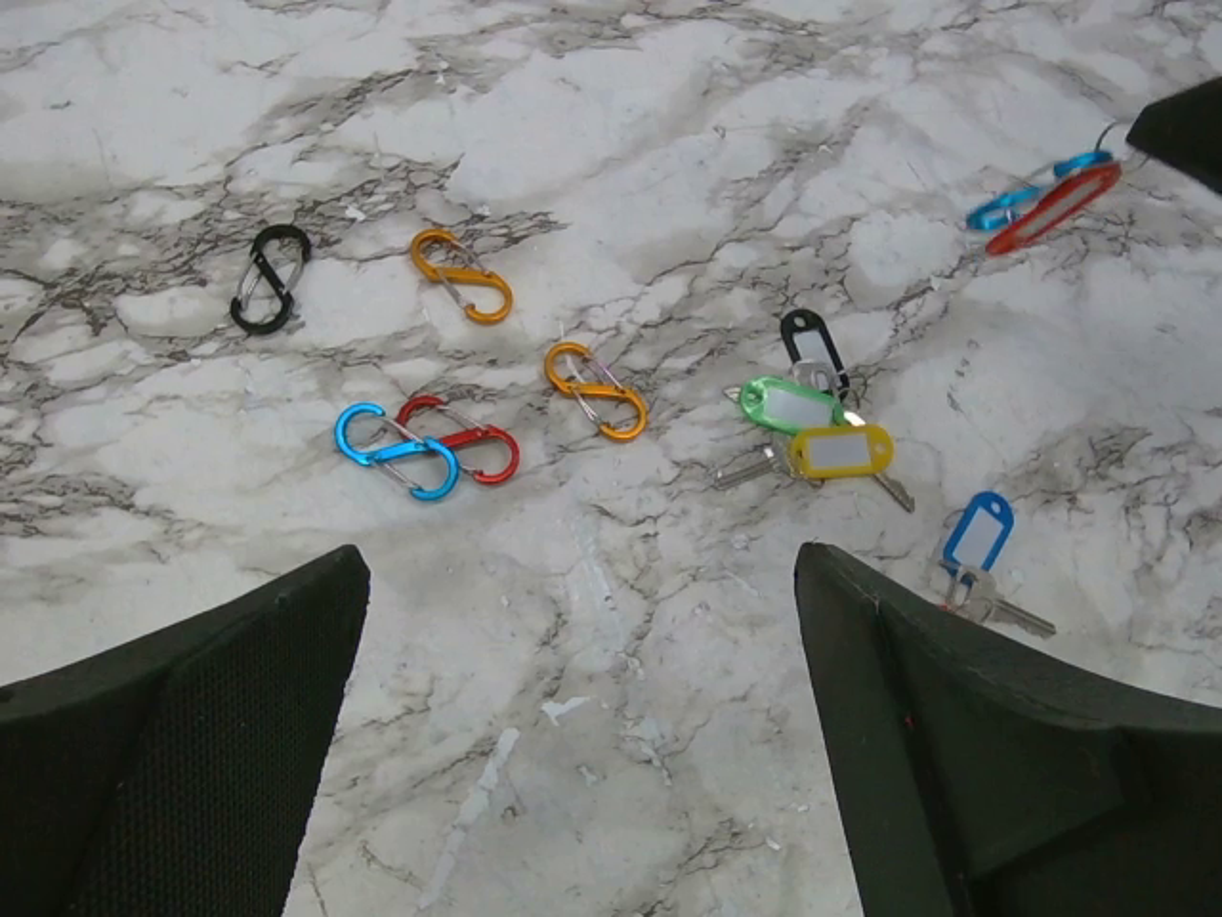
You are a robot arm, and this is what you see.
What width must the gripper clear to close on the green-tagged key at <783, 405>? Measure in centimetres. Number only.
2.4
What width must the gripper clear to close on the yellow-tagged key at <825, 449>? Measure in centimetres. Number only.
2.2
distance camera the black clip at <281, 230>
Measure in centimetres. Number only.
30.6
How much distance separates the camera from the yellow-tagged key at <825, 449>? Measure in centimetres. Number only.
32.4
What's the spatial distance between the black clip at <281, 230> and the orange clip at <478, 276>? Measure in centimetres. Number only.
8.2
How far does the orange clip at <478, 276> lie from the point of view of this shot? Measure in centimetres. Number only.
31.8
